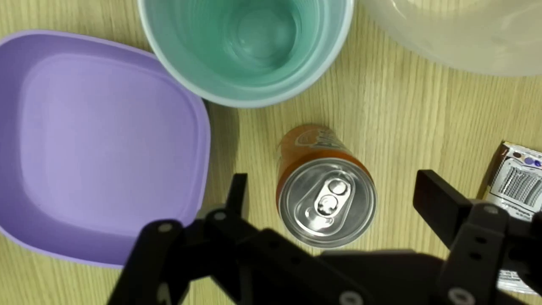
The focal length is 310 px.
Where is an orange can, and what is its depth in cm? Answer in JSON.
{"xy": [326, 191], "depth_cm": 16.9}
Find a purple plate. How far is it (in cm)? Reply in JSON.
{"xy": [106, 129], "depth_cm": 26.8}
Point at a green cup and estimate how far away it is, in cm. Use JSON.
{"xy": [247, 50], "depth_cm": 25.1}
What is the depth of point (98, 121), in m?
0.267
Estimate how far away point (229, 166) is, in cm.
27.6
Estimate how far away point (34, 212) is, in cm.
27.4
